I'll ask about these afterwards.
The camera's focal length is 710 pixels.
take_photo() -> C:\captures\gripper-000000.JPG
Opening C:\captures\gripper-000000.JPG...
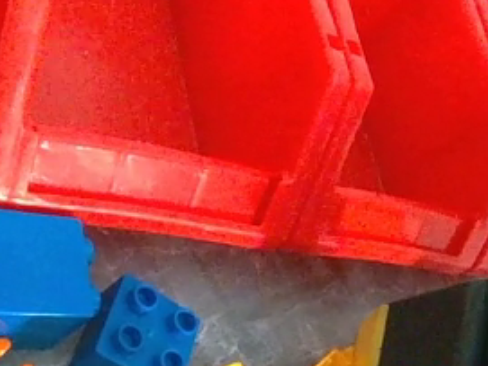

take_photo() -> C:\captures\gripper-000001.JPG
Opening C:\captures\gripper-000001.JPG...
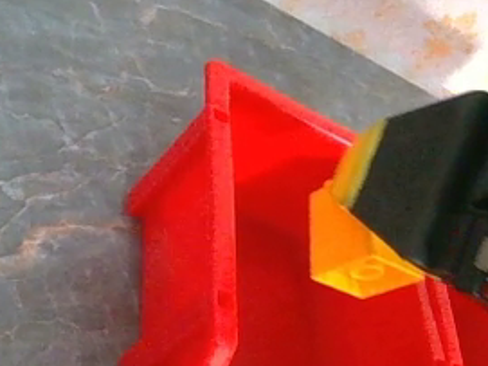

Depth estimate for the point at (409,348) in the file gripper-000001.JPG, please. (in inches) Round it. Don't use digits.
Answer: twelve inches
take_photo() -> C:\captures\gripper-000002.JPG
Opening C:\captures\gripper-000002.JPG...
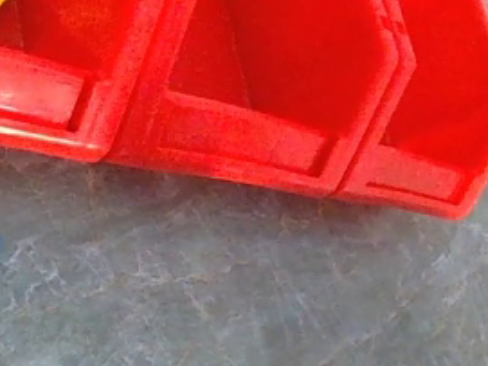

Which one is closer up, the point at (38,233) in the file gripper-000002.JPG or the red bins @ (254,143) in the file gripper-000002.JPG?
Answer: the point at (38,233) in the file gripper-000002.JPG
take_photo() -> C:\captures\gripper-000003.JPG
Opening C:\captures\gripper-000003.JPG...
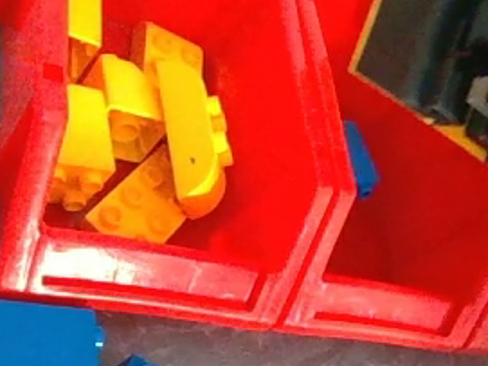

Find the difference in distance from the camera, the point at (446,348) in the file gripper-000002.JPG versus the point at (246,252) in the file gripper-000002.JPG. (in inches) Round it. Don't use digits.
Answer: three inches
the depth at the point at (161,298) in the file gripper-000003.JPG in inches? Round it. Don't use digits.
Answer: ten inches
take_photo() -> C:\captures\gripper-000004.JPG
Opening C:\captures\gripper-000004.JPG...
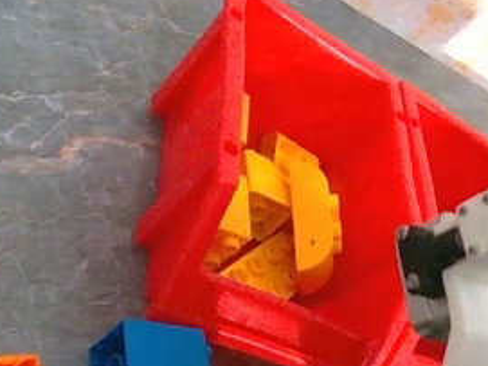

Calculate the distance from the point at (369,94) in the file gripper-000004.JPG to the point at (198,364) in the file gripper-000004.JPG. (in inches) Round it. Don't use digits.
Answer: eight inches
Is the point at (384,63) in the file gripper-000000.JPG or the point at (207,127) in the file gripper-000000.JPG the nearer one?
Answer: the point at (207,127) in the file gripper-000000.JPG
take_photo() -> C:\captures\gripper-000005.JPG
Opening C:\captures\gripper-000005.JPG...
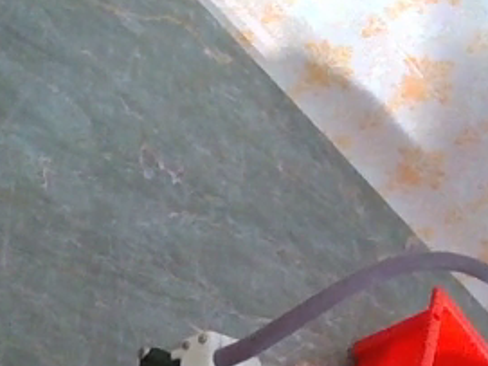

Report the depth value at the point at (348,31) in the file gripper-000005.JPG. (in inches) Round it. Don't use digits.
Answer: twenty-seven inches
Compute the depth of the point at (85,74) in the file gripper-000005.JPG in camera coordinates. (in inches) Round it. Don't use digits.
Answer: twenty inches
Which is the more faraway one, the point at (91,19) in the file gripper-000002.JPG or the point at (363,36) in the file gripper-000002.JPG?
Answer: the point at (363,36) in the file gripper-000002.JPG
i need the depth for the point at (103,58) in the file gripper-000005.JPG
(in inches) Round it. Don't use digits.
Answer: twenty-one inches
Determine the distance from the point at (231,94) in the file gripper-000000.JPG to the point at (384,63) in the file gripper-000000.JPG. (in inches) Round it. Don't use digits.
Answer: five inches
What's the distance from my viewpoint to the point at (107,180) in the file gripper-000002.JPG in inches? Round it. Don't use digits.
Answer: eleven inches
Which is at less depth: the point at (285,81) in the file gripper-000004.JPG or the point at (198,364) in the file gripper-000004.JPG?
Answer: the point at (198,364) in the file gripper-000004.JPG
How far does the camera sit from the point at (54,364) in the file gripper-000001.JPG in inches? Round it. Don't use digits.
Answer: eleven inches
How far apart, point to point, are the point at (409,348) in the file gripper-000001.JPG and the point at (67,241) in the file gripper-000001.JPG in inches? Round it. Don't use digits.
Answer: six inches
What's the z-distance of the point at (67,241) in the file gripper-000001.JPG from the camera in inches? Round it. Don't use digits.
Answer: twelve inches
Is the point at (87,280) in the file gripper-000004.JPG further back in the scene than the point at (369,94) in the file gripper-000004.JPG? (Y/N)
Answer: N
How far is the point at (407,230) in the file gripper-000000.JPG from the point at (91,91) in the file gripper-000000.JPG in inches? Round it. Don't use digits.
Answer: six inches
